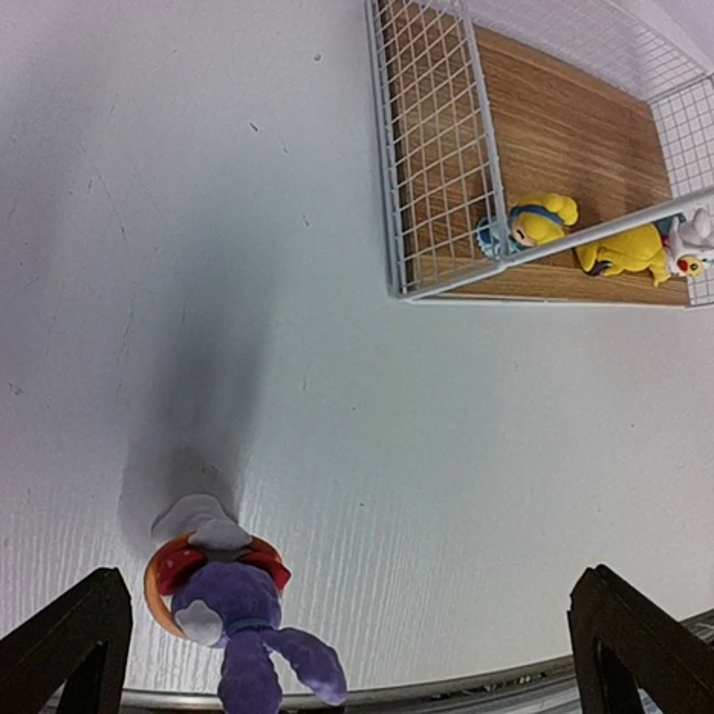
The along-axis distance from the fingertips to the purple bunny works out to 3 centimetres.
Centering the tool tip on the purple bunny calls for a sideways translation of 4 centimetres to the left.
